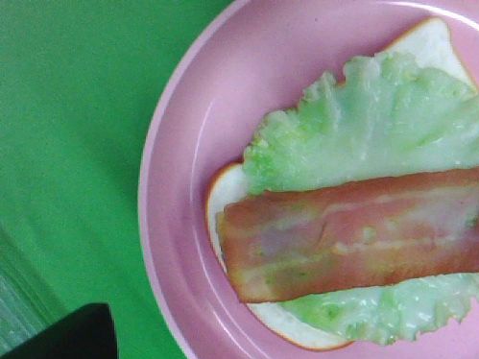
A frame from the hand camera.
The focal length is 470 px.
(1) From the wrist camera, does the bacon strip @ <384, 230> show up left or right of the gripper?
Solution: right
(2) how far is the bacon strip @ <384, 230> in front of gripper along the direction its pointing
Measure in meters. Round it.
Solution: 0.06 meters
